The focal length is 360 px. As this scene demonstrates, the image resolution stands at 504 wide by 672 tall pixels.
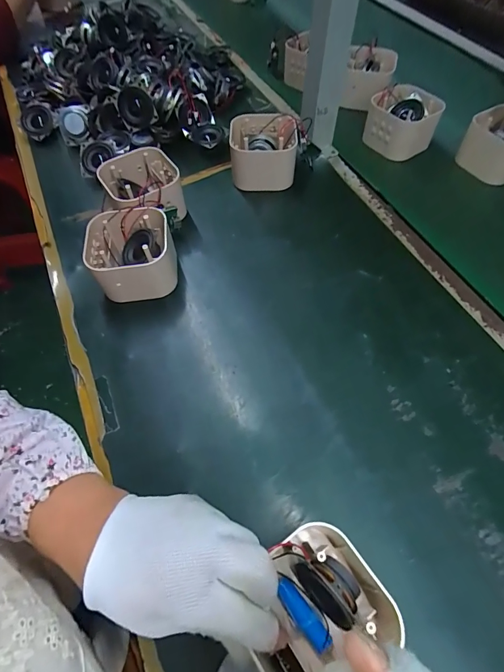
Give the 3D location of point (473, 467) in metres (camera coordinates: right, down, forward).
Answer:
(0.195, 0.116, 0.318)

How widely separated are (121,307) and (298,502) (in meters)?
0.285

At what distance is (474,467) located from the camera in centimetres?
31.8

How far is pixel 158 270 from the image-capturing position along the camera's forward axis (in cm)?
38.2

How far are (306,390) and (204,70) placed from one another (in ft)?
1.829

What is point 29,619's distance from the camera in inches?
7.70

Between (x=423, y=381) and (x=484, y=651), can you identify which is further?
(x=423, y=381)

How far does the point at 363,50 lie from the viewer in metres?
0.601

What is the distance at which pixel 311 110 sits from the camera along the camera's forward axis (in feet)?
1.626

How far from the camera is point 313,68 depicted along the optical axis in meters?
0.465

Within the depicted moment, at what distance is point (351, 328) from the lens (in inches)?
15.20

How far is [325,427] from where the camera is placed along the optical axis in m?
0.344

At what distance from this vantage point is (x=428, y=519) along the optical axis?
0.299 metres

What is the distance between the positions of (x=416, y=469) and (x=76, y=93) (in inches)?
27.83

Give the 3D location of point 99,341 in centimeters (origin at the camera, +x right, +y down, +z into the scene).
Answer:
(-16.8, 0.6, 39.8)

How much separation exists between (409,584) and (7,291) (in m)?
1.453

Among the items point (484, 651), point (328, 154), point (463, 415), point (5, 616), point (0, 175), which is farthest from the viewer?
point (0, 175)

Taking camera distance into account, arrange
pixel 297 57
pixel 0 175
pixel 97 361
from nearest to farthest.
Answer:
pixel 97 361
pixel 297 57
pixel 0 175

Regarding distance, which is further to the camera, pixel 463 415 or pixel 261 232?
pixel 261 232

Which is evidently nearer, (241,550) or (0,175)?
(241,550)

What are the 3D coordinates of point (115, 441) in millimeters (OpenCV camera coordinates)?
(-129, 100, 342)

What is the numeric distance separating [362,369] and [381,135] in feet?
1.245

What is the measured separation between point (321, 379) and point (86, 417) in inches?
9.32
